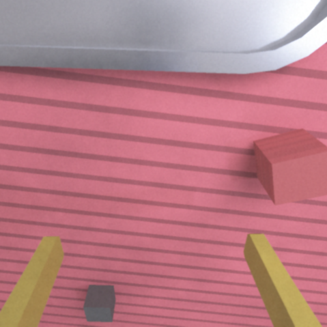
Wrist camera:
Relative to the camera, the surface at (144, 259) sits at a depth of 7.2 in.
Relative to the camera, the block at (99, 303) sits at a depth of 7.3 in.
Relative to the camera, the surface at (318, 222) sits at a depth of 6.5 in.
Relative to the camera, the surface at (213, 58) sits at a depth of 4.1 in.
Relative to the camera, the surface at (79, 86) sits at a depth of 4.6 in.
